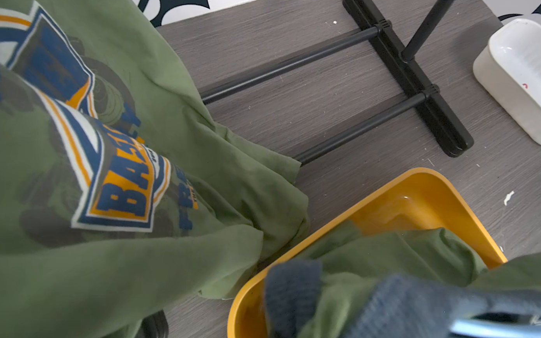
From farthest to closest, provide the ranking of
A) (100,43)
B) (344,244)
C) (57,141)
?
(344,244) > (100,43) > (57,141)

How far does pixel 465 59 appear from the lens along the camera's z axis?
51.2cm

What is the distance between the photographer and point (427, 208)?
1.307 ft

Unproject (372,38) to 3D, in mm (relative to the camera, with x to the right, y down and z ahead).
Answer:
(208, -248, 498)

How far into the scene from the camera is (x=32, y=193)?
0.114 metres

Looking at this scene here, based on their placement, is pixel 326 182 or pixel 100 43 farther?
pixel 326 182

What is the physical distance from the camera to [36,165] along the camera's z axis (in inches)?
4.48

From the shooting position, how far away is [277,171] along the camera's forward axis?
37.3cm

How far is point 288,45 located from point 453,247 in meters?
0.427

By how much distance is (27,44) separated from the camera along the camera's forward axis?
0.177 meters

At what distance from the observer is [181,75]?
0.328 m

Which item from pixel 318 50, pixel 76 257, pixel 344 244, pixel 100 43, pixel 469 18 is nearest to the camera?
pixel 76 257

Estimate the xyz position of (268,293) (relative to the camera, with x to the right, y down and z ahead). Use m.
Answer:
(0.000, 0.032, 0.075)

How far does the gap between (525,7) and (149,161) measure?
0.852 metres

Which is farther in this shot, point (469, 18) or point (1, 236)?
point (469, 18)

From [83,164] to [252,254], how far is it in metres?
0.205

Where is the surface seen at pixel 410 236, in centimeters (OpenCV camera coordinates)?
(19.9, 8.9, 35.2)

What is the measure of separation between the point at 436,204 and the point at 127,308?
1.366ft

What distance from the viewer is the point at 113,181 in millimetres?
157

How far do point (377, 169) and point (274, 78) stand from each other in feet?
0.793

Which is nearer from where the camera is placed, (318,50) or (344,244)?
(344,244)

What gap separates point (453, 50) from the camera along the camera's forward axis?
0.518m

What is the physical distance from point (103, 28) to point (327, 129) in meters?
0.328
